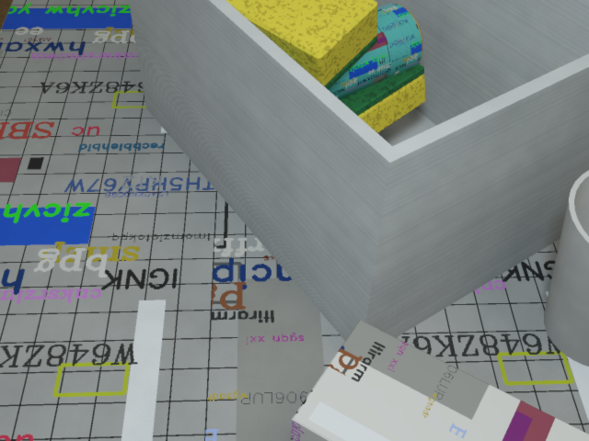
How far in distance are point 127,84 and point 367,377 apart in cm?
39.0

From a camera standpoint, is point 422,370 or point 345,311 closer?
point 422,370

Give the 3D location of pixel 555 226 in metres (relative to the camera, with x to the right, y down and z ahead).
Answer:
(0.183, 0.004, 0.523)

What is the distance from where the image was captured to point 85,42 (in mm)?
704

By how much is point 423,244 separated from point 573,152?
121 millimetres

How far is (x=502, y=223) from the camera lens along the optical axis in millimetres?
466

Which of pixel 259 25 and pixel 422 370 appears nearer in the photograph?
pixel 422 370

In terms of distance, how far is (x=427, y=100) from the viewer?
2.037 ft

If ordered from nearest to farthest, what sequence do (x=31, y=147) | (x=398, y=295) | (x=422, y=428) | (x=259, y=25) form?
(x=422, y=428) → (x=398, y=295) → (x=259, y=25) → (x=31, y=147)

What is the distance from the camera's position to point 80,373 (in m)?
0.462

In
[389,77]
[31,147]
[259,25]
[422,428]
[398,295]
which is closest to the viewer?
[422,428]

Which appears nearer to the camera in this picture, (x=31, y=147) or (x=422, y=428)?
(x=422, y=428)

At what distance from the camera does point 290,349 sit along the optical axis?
47.6 centimetres

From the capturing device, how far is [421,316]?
485mm

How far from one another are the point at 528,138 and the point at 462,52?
0.168 meters

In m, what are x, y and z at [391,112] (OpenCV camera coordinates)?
(0.071, -0.079, 0.543)

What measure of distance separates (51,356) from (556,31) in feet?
1.258

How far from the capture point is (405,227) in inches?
15.58

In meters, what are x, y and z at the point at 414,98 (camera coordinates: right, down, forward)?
(0.090, -0.091, 0.555)

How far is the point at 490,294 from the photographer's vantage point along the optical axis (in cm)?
50.8

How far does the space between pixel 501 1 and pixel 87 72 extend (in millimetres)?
368

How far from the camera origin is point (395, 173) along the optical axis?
1.166ft

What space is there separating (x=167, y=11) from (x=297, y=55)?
9.7 cm
